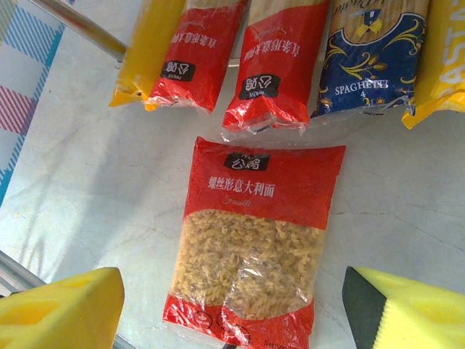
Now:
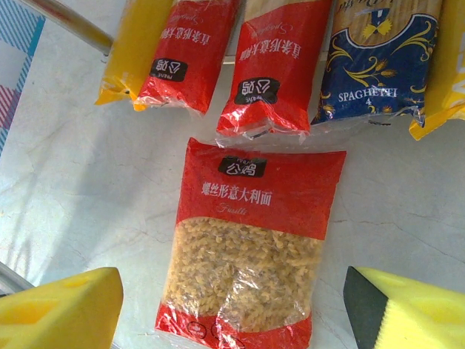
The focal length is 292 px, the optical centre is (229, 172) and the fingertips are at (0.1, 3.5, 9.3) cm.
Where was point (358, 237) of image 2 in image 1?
[358, 228]
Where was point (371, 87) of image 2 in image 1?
[364, 79]
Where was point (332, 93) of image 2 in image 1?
[329, 87]
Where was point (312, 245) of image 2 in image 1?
[313, 235]
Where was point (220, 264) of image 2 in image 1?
[226, 255]
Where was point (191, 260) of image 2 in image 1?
[198, 251]
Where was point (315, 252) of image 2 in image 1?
[317, 242]
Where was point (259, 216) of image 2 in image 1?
[263, 207]
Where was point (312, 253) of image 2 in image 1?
[314, 242]
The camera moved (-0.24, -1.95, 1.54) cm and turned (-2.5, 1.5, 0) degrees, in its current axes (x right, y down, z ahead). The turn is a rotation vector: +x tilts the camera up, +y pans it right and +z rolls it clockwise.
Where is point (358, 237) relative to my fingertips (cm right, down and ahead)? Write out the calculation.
Same point in image 1: (358, 228)
Lens distortion: small
Corrected for the turn = (358, 228) rotated by (2.5, -1.5, 0) degrees = (348, 214)
Disparity in y = 214 - 237 = -23 px
Pixels from centre = 214 - 172 = 42 px
Depth = (focal length * move down - pixels from centre * move ahead) / disparity = (292 * (-1.95) - 42 * 1.54) / (-23) = (-569.4 - 64.68) / (-23) = -634.08 / (-23) = 27.6 cm
Right of the camera = (x - centre x) * depth / focal length = (358 - 229) * 27.6 / 292 = 12.2 cm
Down from the camera = (y - centre y) * depth / focal length = (237 - 172) * 27.6 / 292 = 6.1 cm
Offset = (right, down, depth) - fingertips = (12.2, 6.1, 27.6) - (0.1, 3.5, 9.3) = (12.1, 2.6, 18.3) cm
Between the fingers? no
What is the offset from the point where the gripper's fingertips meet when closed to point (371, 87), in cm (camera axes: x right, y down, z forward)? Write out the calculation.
Same point in image 1: (364, 79)
Lens distortion: small
Corrected for the turn = (364, 79) rotated by (2.5, -1.5, 0) degrees = (357, 66)
Disparity in y = 66 - 87 = -21 px
Pixels from centre = 66 - 172 = -106 px
Depth = (focal length * move down - pixels from centre * move ahead) / disparity = (292 * (-1.95) - (-106) * 1.54) / (-21) = (-569.4 - (-163.24)) / (-21) = -406.16 / (-21) = 19.3 cm
Right of the camera = (x - centre x) * depth / focal length = (371 - 229) * 19.3 / 292 = 9.4 cm
Down from the camera = (y - centre y) * depth / focal length = (87 - 172) * 19.3 / 292 = -5.6 cm
Offset = (right, down, depth) - fingertips = (9.4, -5.6, 19.3) - (0.1, 3.5, 9.3) = (9.3, -9.1, 10.0) cm
Between the fingers? no
